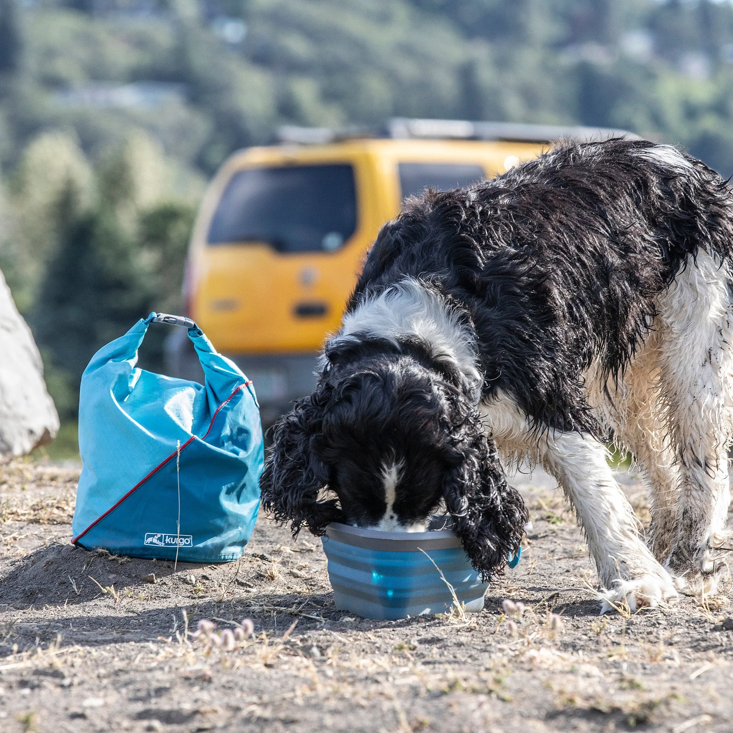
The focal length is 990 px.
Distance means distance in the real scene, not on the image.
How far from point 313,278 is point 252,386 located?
16.3 feet

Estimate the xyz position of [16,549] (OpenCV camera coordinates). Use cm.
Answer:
(-147, 76, 414)

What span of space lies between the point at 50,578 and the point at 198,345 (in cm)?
107

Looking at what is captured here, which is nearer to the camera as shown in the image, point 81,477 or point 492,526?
point 492,526

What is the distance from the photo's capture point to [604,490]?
11.4ft

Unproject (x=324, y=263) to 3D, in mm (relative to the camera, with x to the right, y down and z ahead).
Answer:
(-368, -913, 8742)

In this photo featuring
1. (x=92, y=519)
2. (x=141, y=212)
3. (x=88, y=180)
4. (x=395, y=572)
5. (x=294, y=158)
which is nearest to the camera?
(x=395, y=572)

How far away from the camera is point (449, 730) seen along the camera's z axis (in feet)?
7.22

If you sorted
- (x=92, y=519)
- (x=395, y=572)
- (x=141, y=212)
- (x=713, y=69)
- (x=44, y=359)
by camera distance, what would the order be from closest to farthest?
(x=395, y=572), (x=92, y=519), (x=44, y=359), (x=141, y=212), (x=713, y=69)

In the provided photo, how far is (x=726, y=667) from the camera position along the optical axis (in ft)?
8.43

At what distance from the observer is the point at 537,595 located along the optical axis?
11.9ft

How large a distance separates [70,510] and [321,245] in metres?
4.60

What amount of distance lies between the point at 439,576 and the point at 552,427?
26.4 inches

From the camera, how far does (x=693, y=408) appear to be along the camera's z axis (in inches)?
156

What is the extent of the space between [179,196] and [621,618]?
48944 millimetres

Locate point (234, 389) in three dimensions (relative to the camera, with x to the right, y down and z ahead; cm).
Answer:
(-52, 9, 385)

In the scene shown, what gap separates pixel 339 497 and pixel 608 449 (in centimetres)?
143

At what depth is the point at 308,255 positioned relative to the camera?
883 centimetres

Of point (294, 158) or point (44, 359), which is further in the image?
point (44, 359)

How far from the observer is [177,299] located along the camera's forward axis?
3275 centimetres

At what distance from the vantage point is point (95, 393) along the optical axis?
376 cm

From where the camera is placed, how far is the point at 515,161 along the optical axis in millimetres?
8828

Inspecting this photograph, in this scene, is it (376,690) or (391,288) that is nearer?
(376,690)
